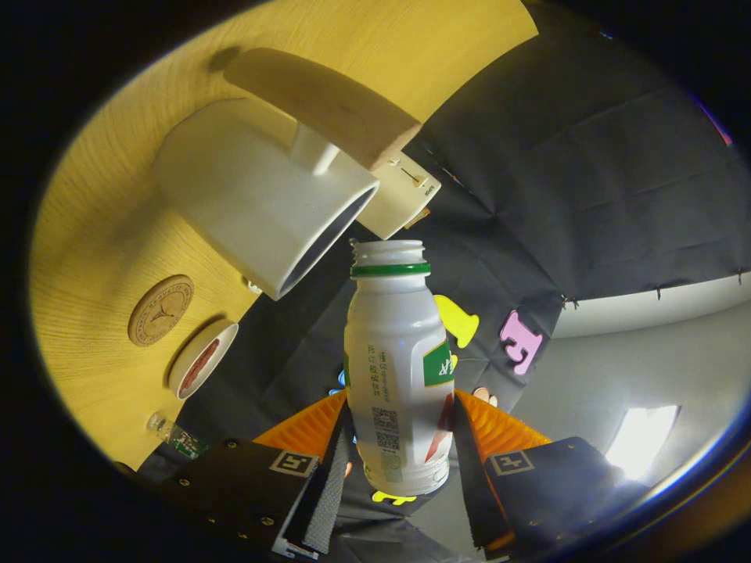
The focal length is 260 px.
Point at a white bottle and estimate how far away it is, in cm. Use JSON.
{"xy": [397, 358], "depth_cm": 9.9}
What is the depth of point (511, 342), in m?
1.03
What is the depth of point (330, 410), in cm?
11.1
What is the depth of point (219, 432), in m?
0.56
